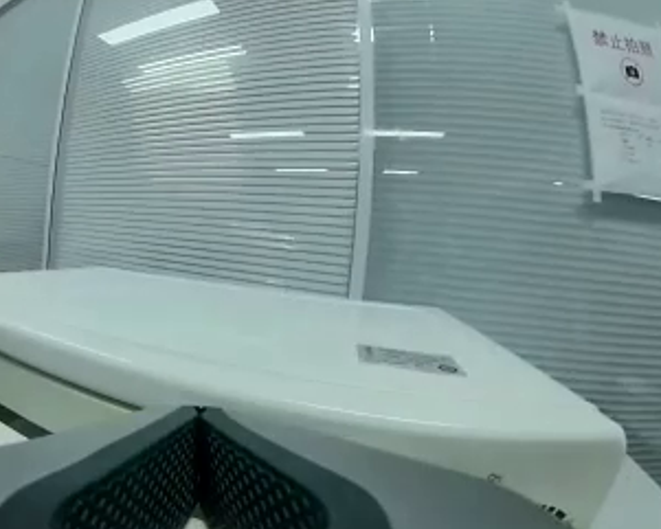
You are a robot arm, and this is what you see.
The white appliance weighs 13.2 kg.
At what distance from the camera does the oven at (247, 334) appear? 6.8 in
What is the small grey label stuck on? The top of the white appliance
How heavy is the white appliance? 13.2 kg
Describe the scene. A white, box-shaped appliance with a smooth top fills the middle of the view, with dark gripper fingers in front of it. Behind it are glass panels with horizontal blinds, reflecting ceiling lights. Paper notices hang at the upper right.
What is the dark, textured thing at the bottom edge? It is the gripper's pair of fingers, with a dotted texture on their inner faces.
